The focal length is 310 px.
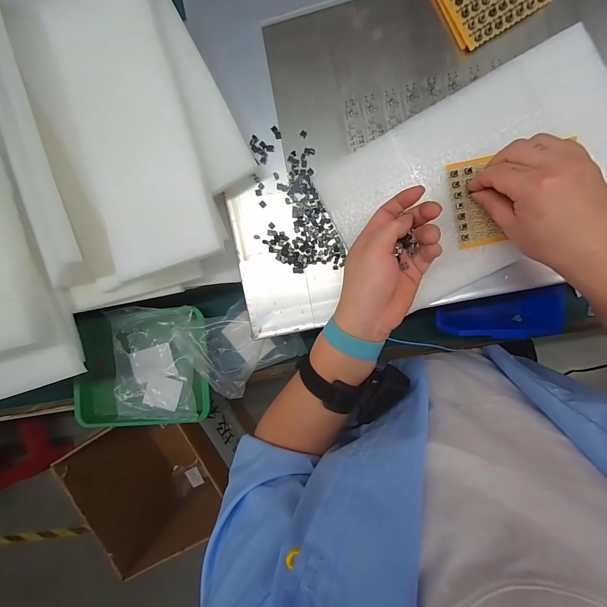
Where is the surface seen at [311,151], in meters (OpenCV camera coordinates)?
(0.009, -0.173, 0.348)

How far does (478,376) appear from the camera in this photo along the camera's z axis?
1.141 feet

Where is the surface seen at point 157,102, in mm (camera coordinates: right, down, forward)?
(-172, -236, 359)

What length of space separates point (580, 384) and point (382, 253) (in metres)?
0.263

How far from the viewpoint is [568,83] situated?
0.301 metres

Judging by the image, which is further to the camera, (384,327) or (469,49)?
(469,49)

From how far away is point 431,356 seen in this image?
1.354 feet

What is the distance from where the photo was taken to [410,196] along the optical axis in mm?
292

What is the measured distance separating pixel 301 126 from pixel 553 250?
279mm

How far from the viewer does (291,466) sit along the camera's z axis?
30.5 centimetres

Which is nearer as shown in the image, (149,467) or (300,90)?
(300,90)

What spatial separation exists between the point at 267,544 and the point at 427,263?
0.274 meters

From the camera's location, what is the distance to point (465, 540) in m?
0.181

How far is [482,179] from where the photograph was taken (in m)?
0.282

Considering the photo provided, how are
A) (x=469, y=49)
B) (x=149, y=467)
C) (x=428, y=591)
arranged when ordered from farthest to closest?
(x=149, y=467) → (x=469, y=49) → (x=428, y=591)

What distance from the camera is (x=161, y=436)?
1.203 m

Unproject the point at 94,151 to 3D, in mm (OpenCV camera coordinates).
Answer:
(-225, -164, 330)

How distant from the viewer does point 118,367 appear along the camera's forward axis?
48.0 centimetres

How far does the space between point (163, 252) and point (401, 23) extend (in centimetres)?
35.9

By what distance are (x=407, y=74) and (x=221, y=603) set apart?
1.653 feet

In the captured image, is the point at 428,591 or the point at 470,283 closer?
the point at 428,591

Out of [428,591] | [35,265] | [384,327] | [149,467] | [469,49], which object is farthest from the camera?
[149,467]

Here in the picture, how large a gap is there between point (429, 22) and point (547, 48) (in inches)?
4.63
